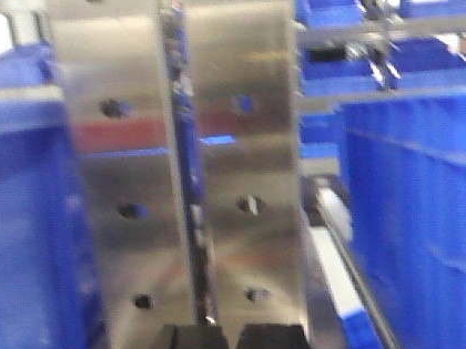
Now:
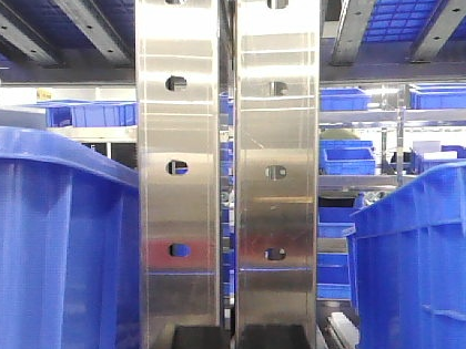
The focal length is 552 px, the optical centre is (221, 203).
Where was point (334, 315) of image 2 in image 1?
[322, 192]
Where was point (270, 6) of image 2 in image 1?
out of view
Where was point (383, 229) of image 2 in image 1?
[377, 131]
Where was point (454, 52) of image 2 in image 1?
out of view
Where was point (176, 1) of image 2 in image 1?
out of view
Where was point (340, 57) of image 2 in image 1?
out of view
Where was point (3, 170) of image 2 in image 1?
out of view
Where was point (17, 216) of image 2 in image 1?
out of view
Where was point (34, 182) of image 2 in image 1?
out of view
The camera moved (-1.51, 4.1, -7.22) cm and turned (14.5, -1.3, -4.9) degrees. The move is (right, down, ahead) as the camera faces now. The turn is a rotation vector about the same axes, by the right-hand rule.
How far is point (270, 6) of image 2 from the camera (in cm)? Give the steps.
Same point in image 1: out of view, so can't triangulate
Estimated depth: about 32.8 cm
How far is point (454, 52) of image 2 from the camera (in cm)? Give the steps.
Same point in image 1: out of view, so can't triangulate
Estimated depth: about 105.6 cm
